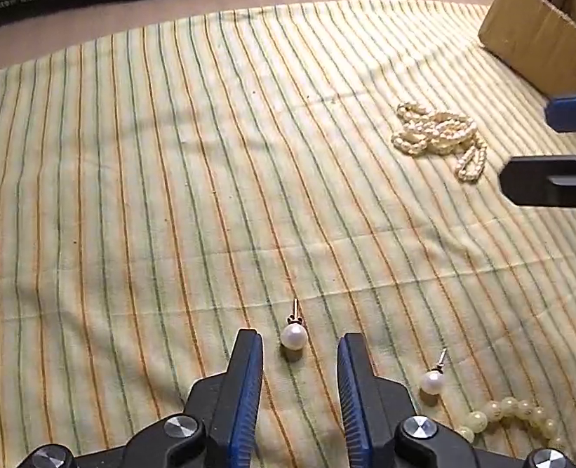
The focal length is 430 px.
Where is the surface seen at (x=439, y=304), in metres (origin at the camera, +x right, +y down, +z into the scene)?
(0.057, 0.026, 0.155)

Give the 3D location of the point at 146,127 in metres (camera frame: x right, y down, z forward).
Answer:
(-0.065, -0.049, 0.186)

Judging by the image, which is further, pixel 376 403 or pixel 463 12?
pixel 463 12

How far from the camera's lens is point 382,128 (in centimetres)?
20.5

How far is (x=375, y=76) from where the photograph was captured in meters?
0.230

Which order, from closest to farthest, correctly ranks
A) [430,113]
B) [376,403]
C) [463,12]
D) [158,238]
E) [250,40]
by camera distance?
[376,403] → [158,238] → [430,113] → [250,40] → [463,12]

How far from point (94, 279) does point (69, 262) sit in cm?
1.3

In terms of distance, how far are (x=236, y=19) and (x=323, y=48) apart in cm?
6.0

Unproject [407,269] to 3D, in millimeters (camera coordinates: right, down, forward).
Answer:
(46, 13, 161)

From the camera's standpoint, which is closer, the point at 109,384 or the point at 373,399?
the point at 373,399

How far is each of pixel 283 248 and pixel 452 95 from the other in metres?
0.151

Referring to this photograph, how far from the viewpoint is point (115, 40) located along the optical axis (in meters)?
0.223

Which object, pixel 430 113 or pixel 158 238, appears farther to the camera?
pixel 430 113

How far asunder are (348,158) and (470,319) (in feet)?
0.286

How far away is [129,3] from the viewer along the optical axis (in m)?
0.260

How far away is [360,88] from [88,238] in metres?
0.156

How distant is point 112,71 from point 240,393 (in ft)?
0.620

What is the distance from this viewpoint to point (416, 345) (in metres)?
0.145

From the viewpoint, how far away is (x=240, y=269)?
0.504 feet

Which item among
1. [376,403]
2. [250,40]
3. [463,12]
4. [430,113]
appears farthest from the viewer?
[463,12]

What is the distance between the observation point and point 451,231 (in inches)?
6.87

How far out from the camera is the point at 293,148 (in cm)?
19.0

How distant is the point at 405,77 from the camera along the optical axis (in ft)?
0.770
